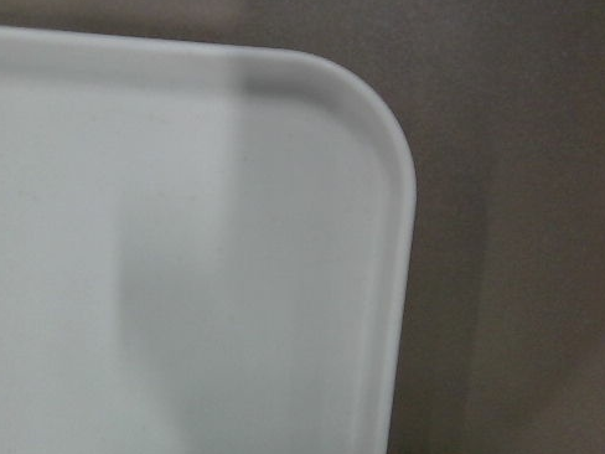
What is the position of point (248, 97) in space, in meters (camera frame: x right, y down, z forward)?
(-0.014, -0.034, 0.151)

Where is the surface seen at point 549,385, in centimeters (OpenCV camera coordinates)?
(6.5, 4.1, 15.1)

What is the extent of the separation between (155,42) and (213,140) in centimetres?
2.9

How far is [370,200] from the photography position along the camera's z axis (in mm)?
151

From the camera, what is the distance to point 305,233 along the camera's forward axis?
0.153 meters

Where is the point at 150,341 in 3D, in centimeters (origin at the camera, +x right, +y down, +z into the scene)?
(-4.2, 3.2, 15.9)

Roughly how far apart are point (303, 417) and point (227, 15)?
0.110 meters

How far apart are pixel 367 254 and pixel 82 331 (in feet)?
0.268

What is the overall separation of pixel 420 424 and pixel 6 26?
6.18 inches

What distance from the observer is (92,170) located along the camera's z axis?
0.156 meters

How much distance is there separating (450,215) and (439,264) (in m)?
0.013

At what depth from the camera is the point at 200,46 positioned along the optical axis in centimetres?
14.6

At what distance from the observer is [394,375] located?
0.502 feet

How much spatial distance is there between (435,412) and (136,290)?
87 millimetres

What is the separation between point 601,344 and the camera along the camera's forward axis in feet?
0.487

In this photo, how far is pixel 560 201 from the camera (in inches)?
5.75

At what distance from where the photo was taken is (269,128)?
0.152 m

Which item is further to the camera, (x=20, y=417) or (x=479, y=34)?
(x=20, y=417)

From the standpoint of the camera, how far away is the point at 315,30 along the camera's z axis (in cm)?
14.8
